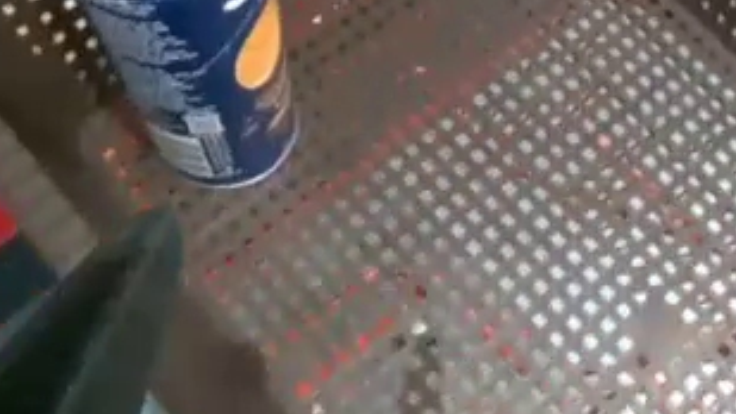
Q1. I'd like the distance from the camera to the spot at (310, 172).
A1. 0.349 meters

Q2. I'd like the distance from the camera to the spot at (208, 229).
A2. 0.340 meters

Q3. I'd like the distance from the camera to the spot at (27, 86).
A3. 0.315 meters

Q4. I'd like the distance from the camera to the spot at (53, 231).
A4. 0.250 meters

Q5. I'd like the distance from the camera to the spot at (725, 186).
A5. 0.346 meters

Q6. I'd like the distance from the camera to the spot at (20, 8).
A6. 0.295 meters

